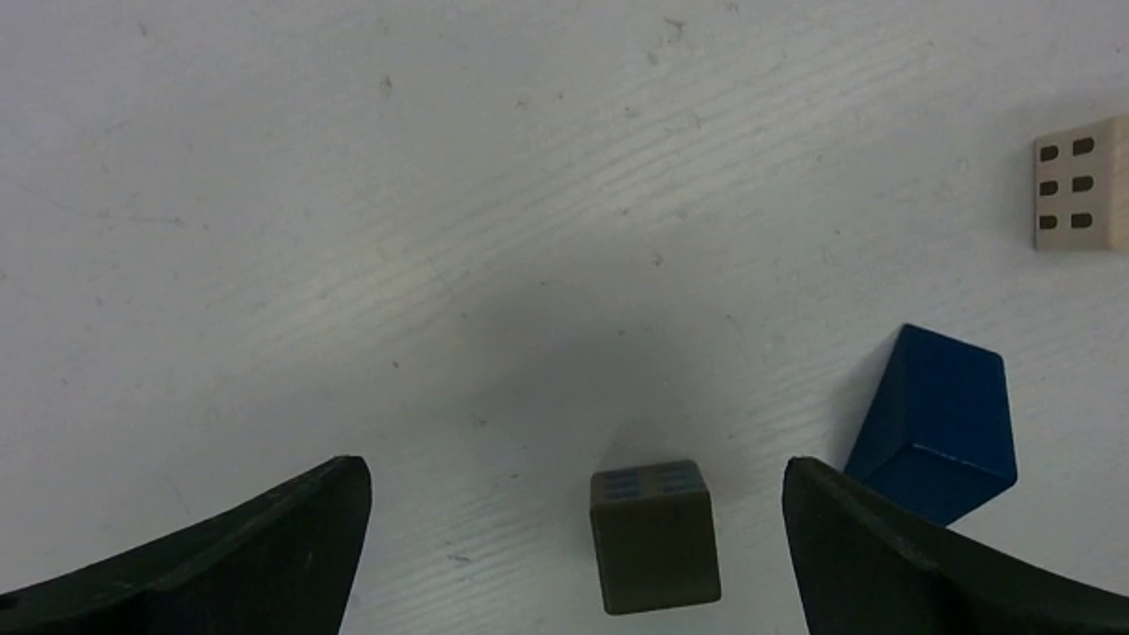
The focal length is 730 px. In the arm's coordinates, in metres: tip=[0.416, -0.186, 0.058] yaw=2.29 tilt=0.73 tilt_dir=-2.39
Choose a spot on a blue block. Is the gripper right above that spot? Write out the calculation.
Blue block: pixel (936, 421)
Going straight down, the gripper lands at: (581, 453)
Offset right in the image: about 0.088 m
Offset up in the image: about 0.013 m
Image right, in the arm's axes = (cos(yaw), sin(yaw)) = (cos(2.29), sin(2.29)) = (-0.659, 0.752)
Image up, in the arm's axes = (-sin(yaw), cos(yaw)) = (-0.752, -0.659)
Move = offset right * image right + offset up * image up = 0.088 * (-0.659, 0.752) + 0.013 * (-0.752, -0.659) = (-0.068, 0.058) m
New position = tip + move = (0.416, -0.186) + (-0.068, 0.058) = (0.348, -0.128) m
Distance to move = sqrt((-0.068)^2 + 0.058^2) = 0.089 m
Lined up (within 0.02 m)? 0.089 >= 0.02, so no
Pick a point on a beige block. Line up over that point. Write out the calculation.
Beige block: pixel (1120, 181)
Going straight down, the gripper lands at: (581, 453)
Offset right in the image: about 0.124 m
Offset up in the image: about 0.070 m
Image right, in the arm's axes = (cos(yaw), sin(yaw)) = (cos(2.29), sin(2.29)) = (-0.659, 0.752)
Image up, in the arm's axes = (-sin(yaw), cos(yaw)) = (-0.752, -0.659)
Move = offset right * image right + offset up * image up = 0.124 * (-0.659, 0.752) + 0.070 * (-0.752, -0.659) = (-0.134, 0.047) m
New position = tip + move = (0.416, -0.186) + (-0.134, 0.047) = (0.282, -0.139) m
Distance to move = sqrt((-0.134)^2 + 0.047^2) = 0.142 m
Lined up before the move (within 0.02 m)? 0.142 >= 0.02, so no
